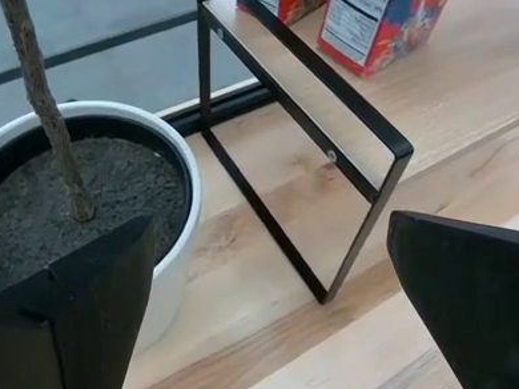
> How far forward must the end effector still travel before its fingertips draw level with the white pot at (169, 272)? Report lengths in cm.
7.9
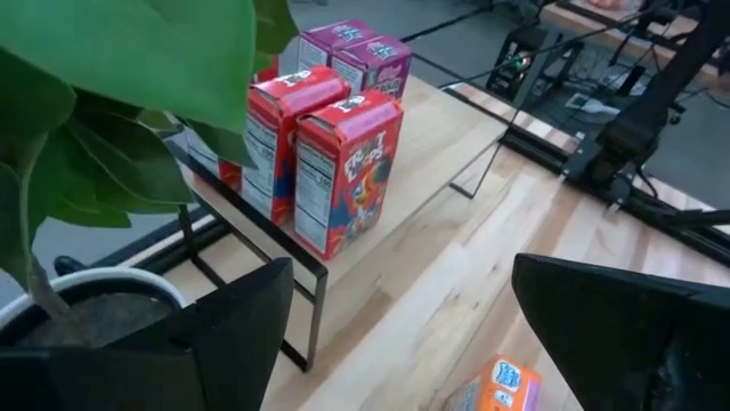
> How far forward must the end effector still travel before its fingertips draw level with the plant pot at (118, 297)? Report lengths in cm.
15.2
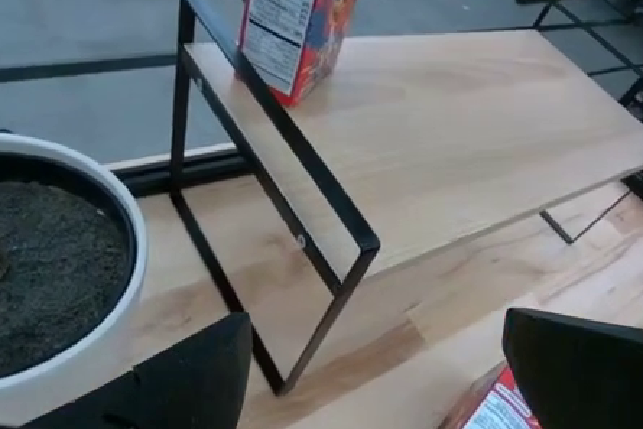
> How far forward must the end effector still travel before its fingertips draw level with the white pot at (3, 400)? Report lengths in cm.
4.4
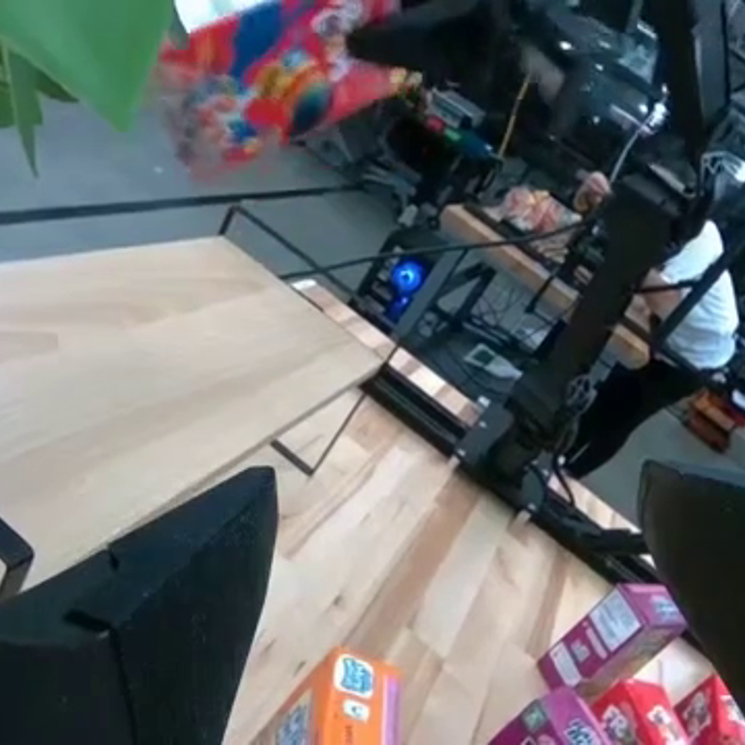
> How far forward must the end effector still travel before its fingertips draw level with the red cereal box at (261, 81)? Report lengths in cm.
23.2
